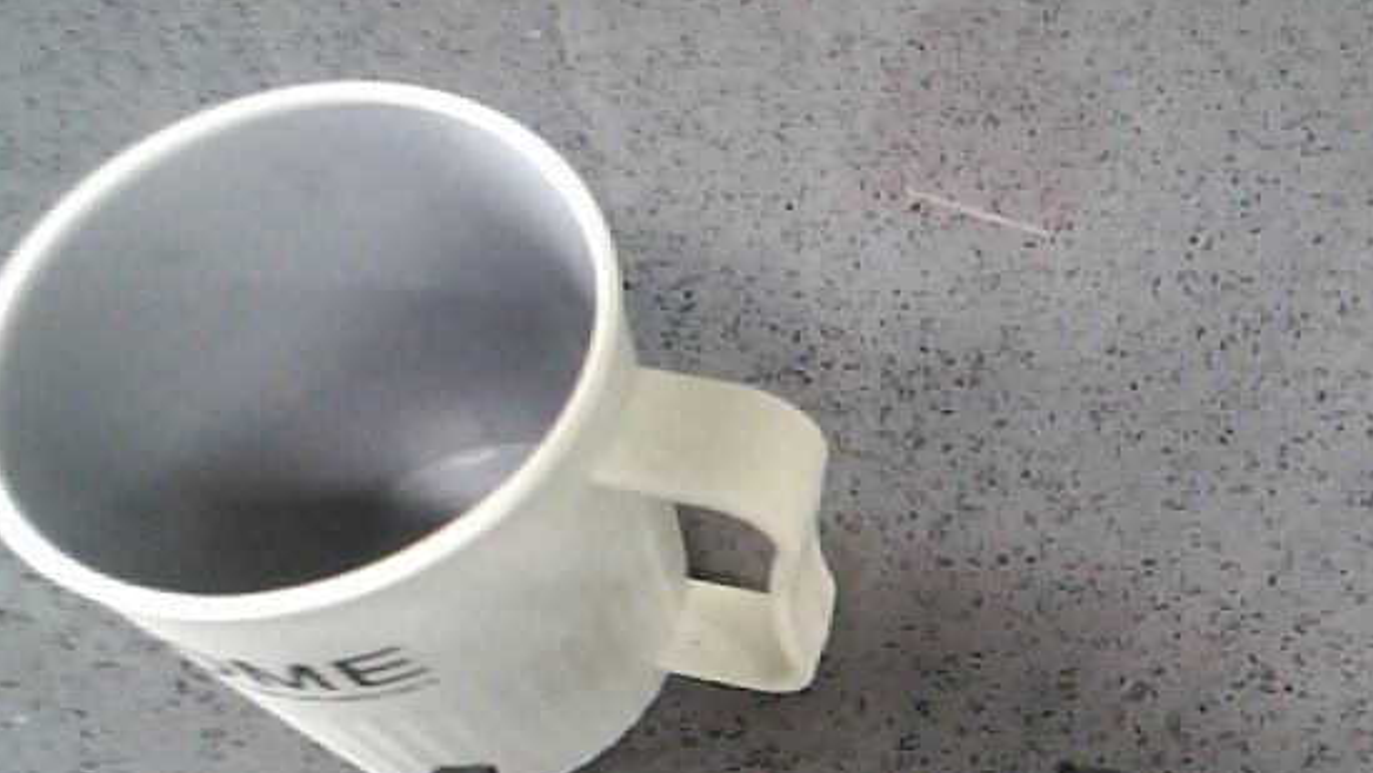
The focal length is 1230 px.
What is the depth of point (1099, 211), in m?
0.280
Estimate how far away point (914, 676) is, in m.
0.235
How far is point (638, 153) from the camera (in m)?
0.297
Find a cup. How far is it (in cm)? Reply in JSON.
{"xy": [321, 414], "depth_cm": 22.3}
